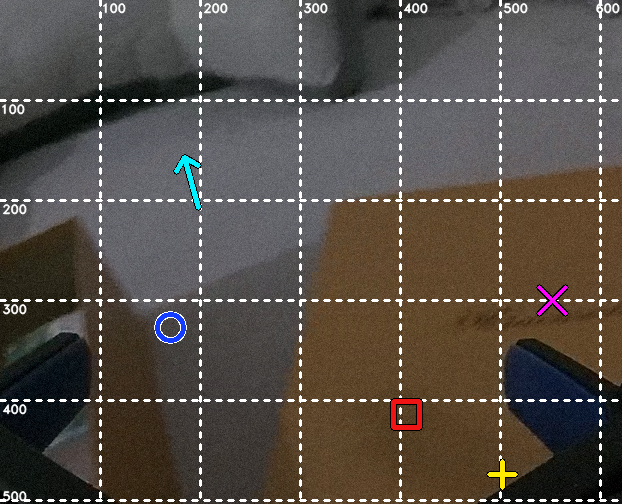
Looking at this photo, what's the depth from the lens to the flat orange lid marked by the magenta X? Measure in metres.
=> 0.356 meters.
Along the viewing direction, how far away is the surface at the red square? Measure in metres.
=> 0.330 meters.
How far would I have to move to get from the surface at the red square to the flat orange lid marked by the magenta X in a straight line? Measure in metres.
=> 0.109 meters.
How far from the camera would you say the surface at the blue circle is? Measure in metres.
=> 0.514 meters.
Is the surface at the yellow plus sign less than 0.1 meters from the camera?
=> No.
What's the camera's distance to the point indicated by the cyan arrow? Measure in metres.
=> 0.735 meters.
